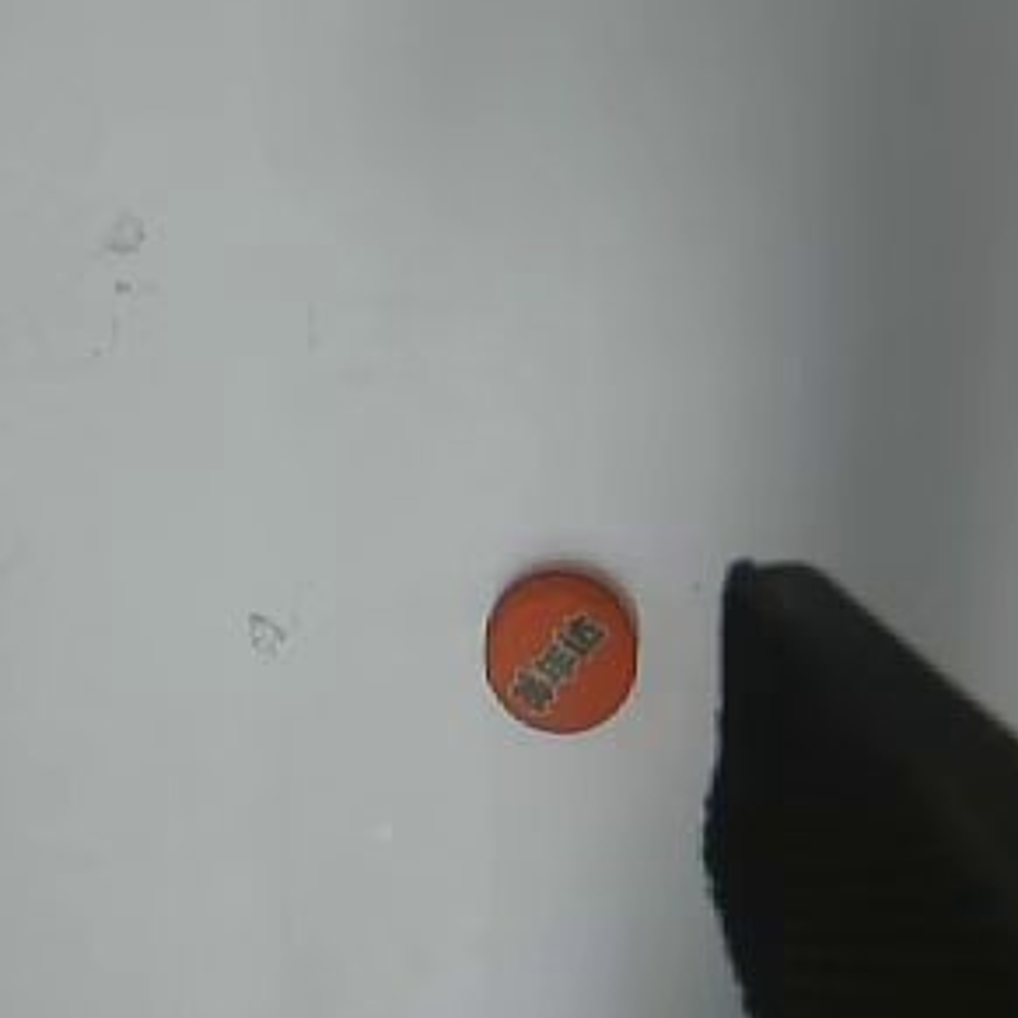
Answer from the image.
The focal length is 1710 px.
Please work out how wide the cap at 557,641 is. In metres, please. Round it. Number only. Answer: 0.03
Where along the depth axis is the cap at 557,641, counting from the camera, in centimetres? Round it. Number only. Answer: 33
